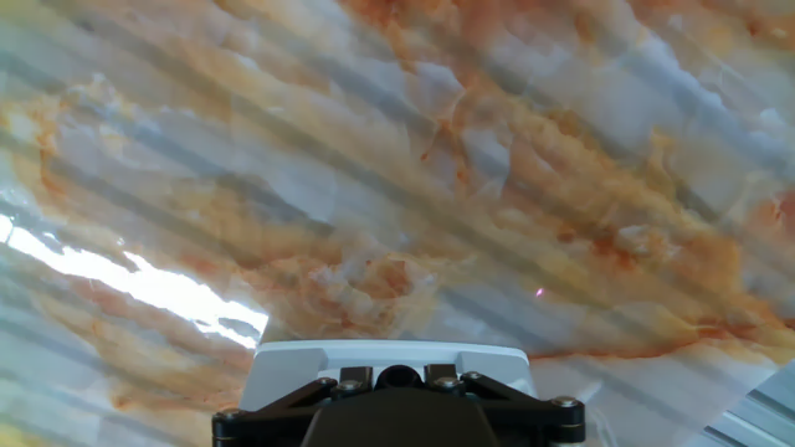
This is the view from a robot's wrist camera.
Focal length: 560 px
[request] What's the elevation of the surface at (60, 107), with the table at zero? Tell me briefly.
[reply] It's 0.0 cm up.
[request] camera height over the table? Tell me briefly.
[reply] It's 27.7 cm up.
